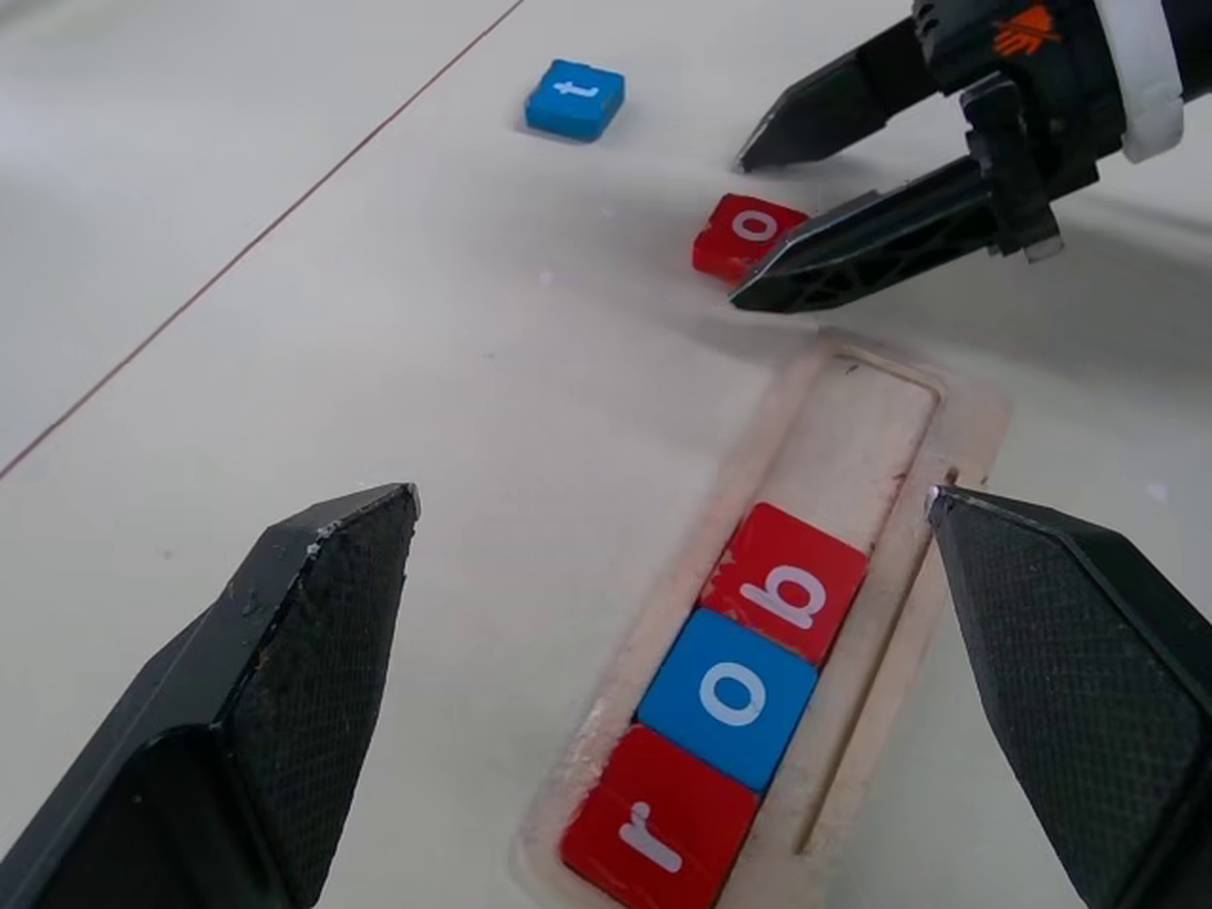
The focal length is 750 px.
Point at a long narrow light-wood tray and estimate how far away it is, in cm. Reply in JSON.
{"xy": [853, 436], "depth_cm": 20.7}
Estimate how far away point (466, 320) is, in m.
0.234
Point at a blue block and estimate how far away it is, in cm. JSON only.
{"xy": [730, 692], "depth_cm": 16.5}
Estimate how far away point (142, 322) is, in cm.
24.0
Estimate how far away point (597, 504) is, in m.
0.200
